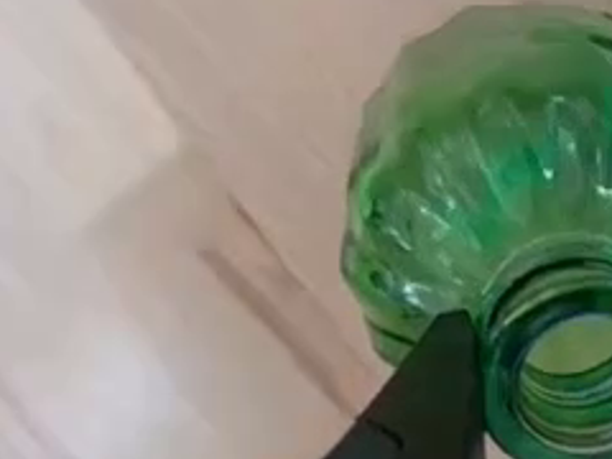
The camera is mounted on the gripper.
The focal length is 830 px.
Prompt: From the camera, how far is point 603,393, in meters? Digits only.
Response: 0.094

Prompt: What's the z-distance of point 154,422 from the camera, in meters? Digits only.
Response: 0.259

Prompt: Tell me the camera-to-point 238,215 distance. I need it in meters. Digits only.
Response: 0.233

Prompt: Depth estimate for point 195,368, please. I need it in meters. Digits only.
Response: 0.249

